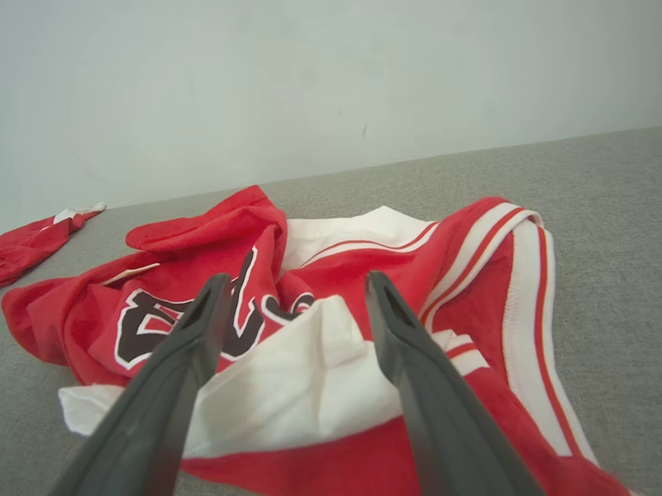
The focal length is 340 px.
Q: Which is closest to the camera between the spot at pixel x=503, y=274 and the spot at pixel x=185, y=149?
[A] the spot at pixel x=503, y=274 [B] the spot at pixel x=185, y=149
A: A
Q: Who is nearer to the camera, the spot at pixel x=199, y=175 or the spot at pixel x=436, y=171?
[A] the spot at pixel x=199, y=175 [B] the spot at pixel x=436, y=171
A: B
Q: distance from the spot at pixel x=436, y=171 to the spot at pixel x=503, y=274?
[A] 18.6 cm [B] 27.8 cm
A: A
